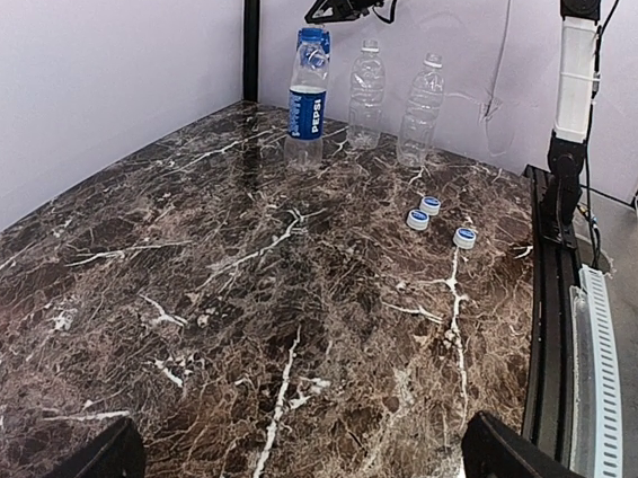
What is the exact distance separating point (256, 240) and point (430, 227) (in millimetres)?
247

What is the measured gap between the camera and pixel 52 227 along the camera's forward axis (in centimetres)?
46.5

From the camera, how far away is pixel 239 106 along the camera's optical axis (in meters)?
0.885

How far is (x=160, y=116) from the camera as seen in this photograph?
2.403 ft

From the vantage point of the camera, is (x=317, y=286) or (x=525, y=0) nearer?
(x=317, y=286)

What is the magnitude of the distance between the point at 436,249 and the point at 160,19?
65.3 centimetres

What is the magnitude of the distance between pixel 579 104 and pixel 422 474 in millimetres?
539

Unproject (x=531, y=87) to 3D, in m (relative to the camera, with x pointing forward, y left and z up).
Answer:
(0.696, -0.455, 0.318)

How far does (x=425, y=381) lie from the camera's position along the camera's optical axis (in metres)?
0.340

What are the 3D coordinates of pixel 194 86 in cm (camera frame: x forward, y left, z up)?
(79.4, 27.7, 34.5)

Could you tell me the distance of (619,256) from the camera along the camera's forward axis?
0.529m

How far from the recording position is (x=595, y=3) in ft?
1.222

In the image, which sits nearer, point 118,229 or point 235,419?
point 235,419

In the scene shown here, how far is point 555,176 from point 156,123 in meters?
0.756

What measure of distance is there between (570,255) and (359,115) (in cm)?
44.8

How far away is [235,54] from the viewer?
0.883m

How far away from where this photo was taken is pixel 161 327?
1.179ft

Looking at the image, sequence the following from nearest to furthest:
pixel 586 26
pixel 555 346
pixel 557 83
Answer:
pixel 555 346 → pixel 586 26 → pixel 557 83

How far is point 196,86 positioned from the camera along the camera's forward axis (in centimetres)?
79.8

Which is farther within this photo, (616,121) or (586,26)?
(616,121)

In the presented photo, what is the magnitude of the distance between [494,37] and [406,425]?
2.449 ft

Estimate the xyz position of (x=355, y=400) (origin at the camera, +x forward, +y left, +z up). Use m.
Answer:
(0.319, -0.033, -0.142)

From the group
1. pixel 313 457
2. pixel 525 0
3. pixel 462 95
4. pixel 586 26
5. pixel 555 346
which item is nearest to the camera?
pixel 313 457
